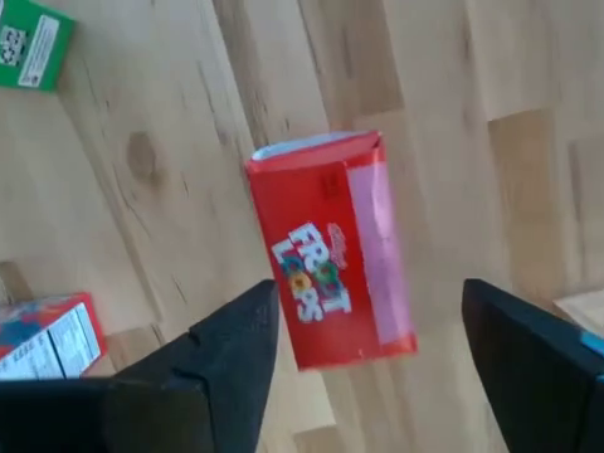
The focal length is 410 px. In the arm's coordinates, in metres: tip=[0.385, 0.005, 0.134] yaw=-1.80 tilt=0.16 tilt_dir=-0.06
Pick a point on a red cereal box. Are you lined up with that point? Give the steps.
Red cereal box: at (318, 175)
Where the gripper would land: (375, 280)
Offset right in the image ≈ -0.016 m
Offset up in the image ≈ 0.031 m
Image right, in the arm's axes = (cos(yaw), sin(yaw)) = (cos(-1.80), sin(-1.80)) = (-0.227, -0.974)
Image up, in the arm's axes = (-sin(yaw), cos(yaw)) = (0.974, -0.227)
Move = offset right × image right + offset up × image up = -0.016 × (-0.227, -0.974) + 0.031 × (0.974, -0.227) = (0.034, 0.009) m
Goal = tip + move = (0.385, 0.005) + (0.034, 0.009) = (0.419, 0.014) m
Distance to move = √(0.034² + 0.009²) = 0.035 m
Lined up (within 0.02 m)? 0.035 ≥ 0.02, so no
